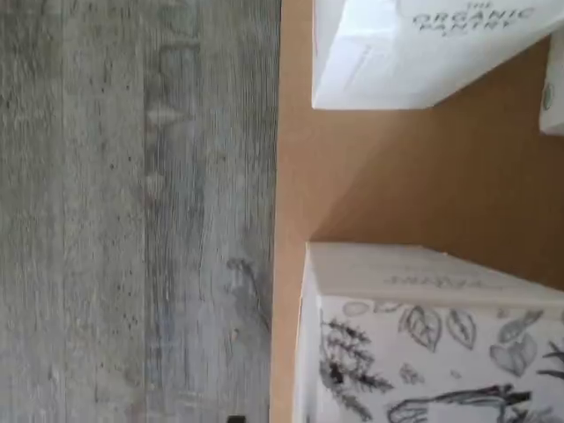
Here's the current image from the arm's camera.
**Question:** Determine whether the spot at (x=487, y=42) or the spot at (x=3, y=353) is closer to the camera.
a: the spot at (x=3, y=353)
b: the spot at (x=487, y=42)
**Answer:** b

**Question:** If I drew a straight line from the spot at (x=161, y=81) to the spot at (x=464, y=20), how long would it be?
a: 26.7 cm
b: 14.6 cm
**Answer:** a

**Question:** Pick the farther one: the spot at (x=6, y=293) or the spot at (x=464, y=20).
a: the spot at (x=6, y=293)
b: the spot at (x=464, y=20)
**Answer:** a

